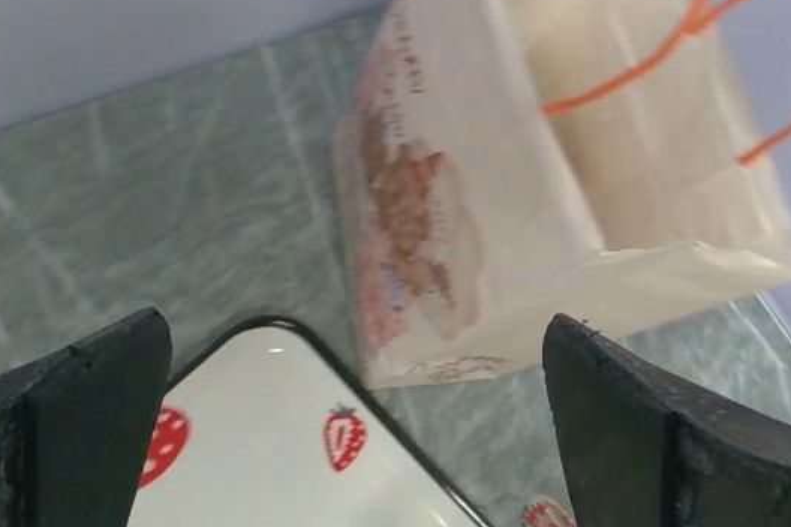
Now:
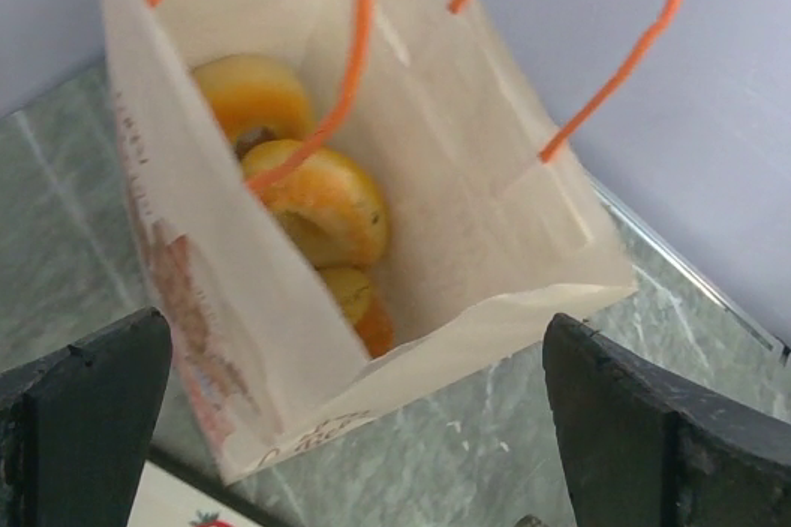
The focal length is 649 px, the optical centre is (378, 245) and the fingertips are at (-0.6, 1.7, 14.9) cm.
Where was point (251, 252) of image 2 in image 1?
[520, 165]
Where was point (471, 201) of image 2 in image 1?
[657, 192]
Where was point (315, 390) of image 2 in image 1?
[539, 281]
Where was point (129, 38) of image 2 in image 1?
out of view
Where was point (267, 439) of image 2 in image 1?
[449, 334]
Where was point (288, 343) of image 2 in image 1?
[522, 241]
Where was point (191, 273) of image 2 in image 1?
[432, 184]
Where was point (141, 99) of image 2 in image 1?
[440, 41]
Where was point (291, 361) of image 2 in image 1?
[517, 257]
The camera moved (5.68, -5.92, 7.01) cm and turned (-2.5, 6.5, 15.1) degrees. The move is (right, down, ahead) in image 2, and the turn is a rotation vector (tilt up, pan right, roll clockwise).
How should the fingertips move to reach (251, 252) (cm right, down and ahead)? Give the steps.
Match in image 1: (520, 165)
Lens distortion: small
Corrected for the turn = (520, 165) rotated by (2.5, -6.5, -15.1) degrees = (417, 113)
Parallax in x = 417 - 251 = 166 px
Pixels from centre = 417 - 378 = 39 px
Depth = (focal length * move right - pixels from centre * move ahead) / parallax = (649 * 5.68 - 39 * 7.01) / 166 = (3686.32 - 273.39) / 166 = 3412.93 / 166 = 20.6 cm
Right of the camera = (x - centre x) * depth / focal length = (251 - 378) * 20.6 / 649 = -4.0 cm
Down from the camera = (y - centre y) * depth / focal length = (252 - 245) * 20.6 / 649 = 0.2 cm
Offset = (right, down, depth) - fingertips = (-4.0, 0.2, 20.6) - (-0.6, 1.7, 14.9) = (-3.4, -1.5, 5.7) cm
Between the fingers? no
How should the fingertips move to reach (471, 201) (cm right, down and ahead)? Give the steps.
Match in image 1: (657, 192)
Lens distortion: small
Corrected for the turn = (657, 192) rotated by (2.5, -6.5, -15.1) degrees = (550, 107)
Parallax in y = 107 - 201 = -94 px
Pixels from centre = 107 - 245 = -138 px
Depth = (focal length * move down - pixels from centre * move ahead) / parallax = (649 * (-5.92) - (-138) * 7.01) / (-94) = (-3842.08 - (-967.38)) / (-94) = -2874.7 / (-94) = 30.6 cm
Right of the camera = (x - centre x) * depth / focal length = (471 - 378) * 30.6 / 649 = 4.4 cm
Down from the camera = (y - centre y) * depth / focal length = (201 - 245) * 30.6 / 649 = -2.1 cm
Offset = (right, down, depth) - fingertips = (4.4, -2.1, 30.6) - (-0.6, 1.7, 14.9) = (5.0, -3.8, 15.7) cm
Between the fingers? no
